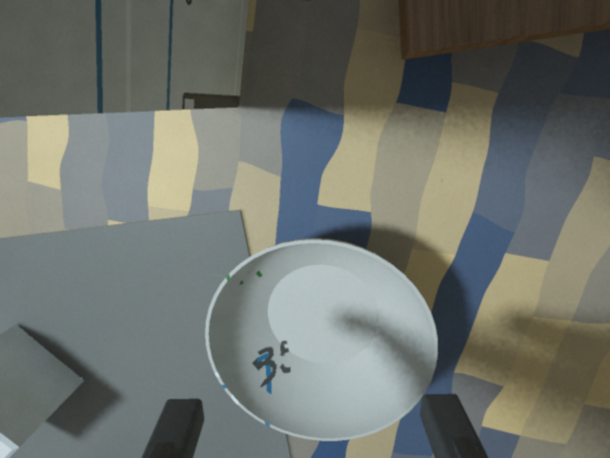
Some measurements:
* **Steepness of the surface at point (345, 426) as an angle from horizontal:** 69 degrees
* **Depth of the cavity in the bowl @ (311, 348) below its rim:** 0.9 inches
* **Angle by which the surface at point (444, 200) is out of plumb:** 90 degrees
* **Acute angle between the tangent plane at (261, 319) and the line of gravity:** 50 degrees
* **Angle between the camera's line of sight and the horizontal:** 71 degrees
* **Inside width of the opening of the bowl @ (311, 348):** 3.1 inches
